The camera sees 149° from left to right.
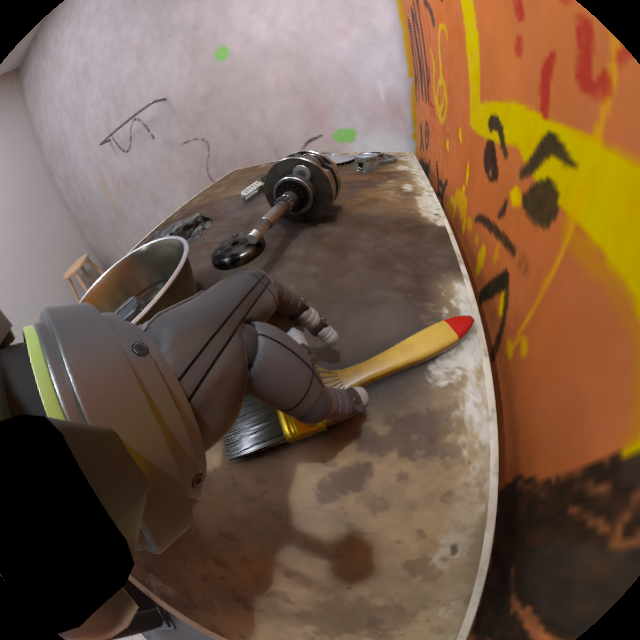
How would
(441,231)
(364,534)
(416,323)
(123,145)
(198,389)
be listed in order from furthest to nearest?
(123,145)
(441,231)
(416,323)
(364,534)
(198,389)

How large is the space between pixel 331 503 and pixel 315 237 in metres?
0.290

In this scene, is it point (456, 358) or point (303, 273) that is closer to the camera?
point (456, 358)

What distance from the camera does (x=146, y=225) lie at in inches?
46.88

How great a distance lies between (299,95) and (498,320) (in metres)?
0.911

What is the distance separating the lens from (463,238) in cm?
29.0

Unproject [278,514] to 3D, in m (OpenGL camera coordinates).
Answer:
(-0.025, -0.118, -0.116)

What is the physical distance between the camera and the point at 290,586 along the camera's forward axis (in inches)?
3.23

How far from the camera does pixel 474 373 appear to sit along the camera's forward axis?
0.510 feet

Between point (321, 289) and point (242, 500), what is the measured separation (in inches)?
7.62

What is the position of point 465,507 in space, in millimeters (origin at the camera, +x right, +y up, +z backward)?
(86, -111, -98)

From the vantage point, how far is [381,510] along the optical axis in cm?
11.0

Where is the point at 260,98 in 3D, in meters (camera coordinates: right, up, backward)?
(-0.215, 0.802, -0.620)

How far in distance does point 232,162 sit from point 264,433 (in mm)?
1069

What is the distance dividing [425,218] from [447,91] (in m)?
0.233

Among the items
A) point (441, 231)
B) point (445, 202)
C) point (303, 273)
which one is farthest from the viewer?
point (445, 202)

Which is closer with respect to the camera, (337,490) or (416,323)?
(337,490)

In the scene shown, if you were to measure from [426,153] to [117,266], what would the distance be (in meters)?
0.708

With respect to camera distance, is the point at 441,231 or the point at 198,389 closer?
the point at 198,389

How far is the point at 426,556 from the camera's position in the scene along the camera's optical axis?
0.084 metres

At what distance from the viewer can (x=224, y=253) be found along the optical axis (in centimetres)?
29.6

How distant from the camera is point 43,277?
1.042 m

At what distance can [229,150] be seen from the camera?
0.803m
